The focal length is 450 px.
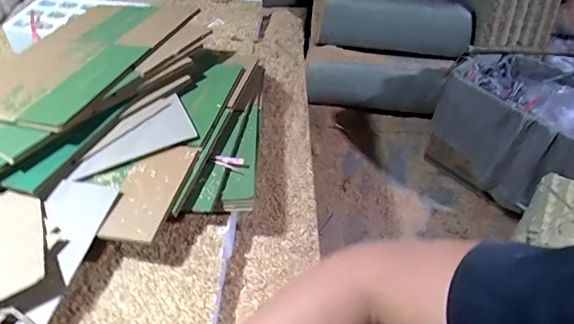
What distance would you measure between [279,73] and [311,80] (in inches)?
57.71

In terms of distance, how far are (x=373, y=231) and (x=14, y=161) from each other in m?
1.498

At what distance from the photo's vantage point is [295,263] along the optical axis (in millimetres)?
717

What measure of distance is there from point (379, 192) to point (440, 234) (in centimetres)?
31.3

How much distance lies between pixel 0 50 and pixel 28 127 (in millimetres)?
526

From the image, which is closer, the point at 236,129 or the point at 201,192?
the point at 201,192

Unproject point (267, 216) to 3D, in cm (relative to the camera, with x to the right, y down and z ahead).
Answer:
(-3.6, 9.4, 78.1)

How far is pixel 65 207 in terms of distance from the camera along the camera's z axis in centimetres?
61.1

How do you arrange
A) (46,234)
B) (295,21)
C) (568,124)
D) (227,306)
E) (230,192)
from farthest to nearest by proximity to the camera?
(568,124) → (295,21) → (230,192) → (227,306) → (46,234)

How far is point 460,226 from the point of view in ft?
6.328

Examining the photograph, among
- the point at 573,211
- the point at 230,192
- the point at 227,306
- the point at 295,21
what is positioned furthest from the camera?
the point at 295,21

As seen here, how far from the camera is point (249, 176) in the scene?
716 millimetres

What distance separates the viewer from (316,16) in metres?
2.278

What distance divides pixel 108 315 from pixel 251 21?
93.1 centimetres

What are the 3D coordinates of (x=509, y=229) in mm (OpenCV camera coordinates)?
(913, 275, 1873)

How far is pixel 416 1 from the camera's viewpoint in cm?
238.7

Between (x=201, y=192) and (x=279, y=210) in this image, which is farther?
(x=279, y=210)

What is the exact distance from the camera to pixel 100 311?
56.5 centimetres

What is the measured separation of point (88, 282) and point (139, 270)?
0.067 metres

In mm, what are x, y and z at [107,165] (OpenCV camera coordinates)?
(-276, 5, 677)

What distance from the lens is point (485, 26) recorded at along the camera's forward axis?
2530mm

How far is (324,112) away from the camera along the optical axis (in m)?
2.439

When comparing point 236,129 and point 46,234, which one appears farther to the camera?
point 236,129
